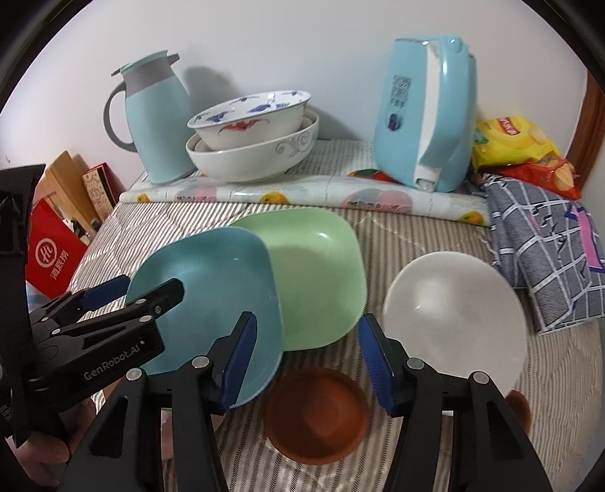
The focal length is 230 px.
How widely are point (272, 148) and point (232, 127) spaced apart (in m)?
0.054

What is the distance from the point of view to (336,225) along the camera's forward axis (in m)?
0.229

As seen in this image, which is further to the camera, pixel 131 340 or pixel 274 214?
pixel 274 214

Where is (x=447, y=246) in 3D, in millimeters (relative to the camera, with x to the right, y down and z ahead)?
(164, -2, 229)

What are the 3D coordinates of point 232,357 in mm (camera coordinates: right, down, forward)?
(-26, 41, 77)

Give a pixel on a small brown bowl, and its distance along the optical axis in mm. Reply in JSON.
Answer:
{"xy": [316, 415], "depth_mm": 142}

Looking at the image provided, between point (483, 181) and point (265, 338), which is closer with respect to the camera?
point (265, 338)

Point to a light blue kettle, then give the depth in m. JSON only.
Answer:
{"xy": [428, 113], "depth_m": 0.196}

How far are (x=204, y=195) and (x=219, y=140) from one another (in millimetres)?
85

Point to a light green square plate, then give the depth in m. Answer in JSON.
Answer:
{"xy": [322, 277], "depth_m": 0.222}

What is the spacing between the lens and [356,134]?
38.8cm

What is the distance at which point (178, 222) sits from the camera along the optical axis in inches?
11.81

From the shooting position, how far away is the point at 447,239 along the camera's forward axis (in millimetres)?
233

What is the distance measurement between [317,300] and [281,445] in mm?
129

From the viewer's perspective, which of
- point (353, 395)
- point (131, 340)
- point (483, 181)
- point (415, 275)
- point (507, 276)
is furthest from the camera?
point (483, 181)

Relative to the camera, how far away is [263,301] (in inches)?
6.11

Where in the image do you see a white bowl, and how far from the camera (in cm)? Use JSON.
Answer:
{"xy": [454, 318], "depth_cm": 16.6}

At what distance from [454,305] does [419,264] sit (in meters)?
0.057

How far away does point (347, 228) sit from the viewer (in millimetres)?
221

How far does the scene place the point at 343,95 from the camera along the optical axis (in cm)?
33.7

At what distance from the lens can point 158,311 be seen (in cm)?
12.3

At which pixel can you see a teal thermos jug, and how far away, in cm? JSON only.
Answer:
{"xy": [155, 113], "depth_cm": 27.3}

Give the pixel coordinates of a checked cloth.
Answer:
[545, 254]
